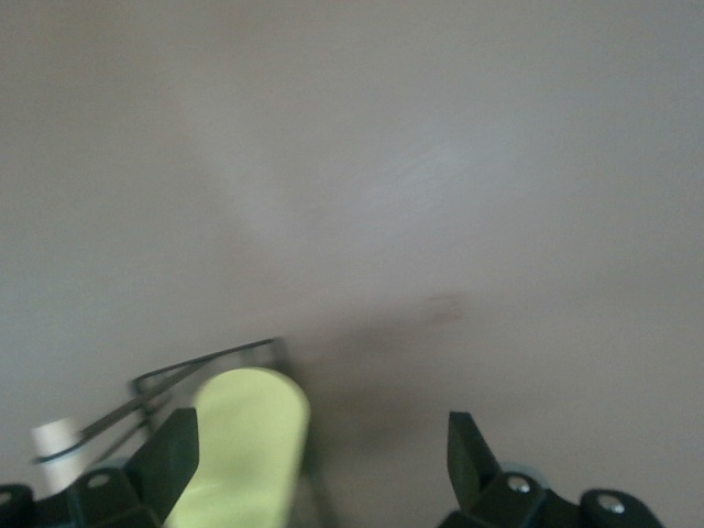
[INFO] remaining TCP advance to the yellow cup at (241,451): 4.1 cm.
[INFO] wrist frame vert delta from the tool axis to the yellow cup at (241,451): 3.6 cm down.
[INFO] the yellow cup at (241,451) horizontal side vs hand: Left.
